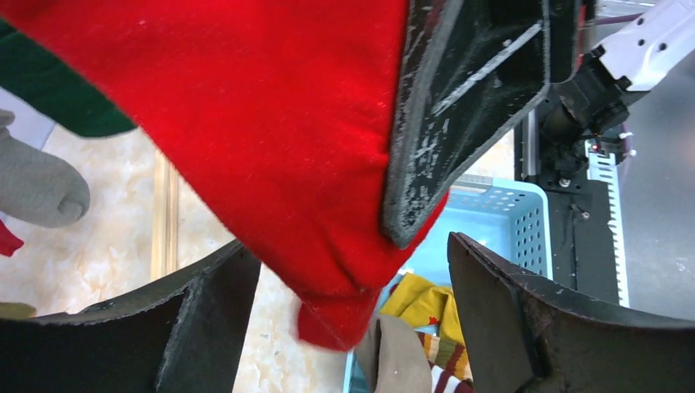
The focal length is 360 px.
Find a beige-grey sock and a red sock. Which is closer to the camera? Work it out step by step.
Beige-grey sock: pixel (389, 354), depth ~ 33.7 cm
Red sock: pixel (252, 82), depth ~ 7.9 cm
Comparison: 7.9 < 33.7
Answer: red sock
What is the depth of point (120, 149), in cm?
52.8
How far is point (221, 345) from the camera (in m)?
0.11
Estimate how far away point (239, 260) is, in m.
0.12
